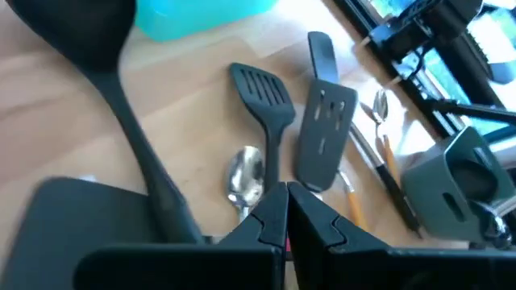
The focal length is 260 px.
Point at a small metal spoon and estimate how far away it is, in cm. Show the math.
Location: (245, 172)
Endpoints: (227, 184), (263, 184)
Span in pixels = 263 − 227 = 36 px
True span ≈ 3.9 cm
Depth = focal length × true span ÷ span in pixels = 260 × 3.9 ÷ 36 = 28.2 cm
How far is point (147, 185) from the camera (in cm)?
20.7
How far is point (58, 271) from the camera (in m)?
0.16
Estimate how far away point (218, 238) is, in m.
0.24
